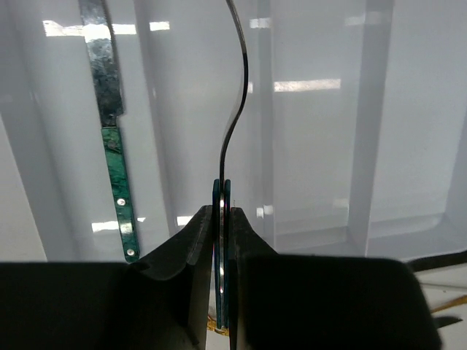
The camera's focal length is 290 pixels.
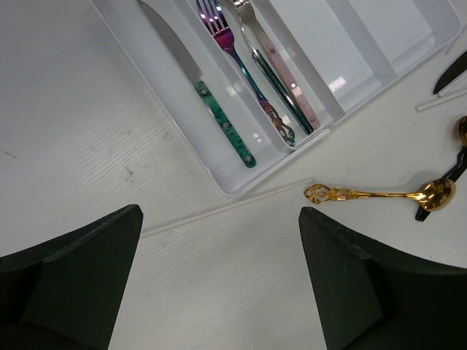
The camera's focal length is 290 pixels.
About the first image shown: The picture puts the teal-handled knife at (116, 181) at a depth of 0.216 metres.
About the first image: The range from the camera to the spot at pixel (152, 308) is 0.052 metres.
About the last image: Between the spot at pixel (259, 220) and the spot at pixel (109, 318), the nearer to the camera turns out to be the spot at pixel (109, 318).
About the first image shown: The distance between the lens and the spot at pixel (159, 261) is 0.075 metres.
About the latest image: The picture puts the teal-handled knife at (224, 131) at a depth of 0.328 metres.
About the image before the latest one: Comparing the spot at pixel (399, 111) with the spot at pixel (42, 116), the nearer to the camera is the spot at pixel (42, 116).
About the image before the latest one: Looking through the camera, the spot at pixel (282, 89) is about 0.212 metres away.
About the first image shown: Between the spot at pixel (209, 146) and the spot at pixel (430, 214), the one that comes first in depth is the spot at pixel (209, 146).
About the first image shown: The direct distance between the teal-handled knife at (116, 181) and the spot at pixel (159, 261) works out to 0.157 metres.
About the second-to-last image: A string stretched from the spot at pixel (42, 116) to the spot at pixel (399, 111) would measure 0.274 metres.
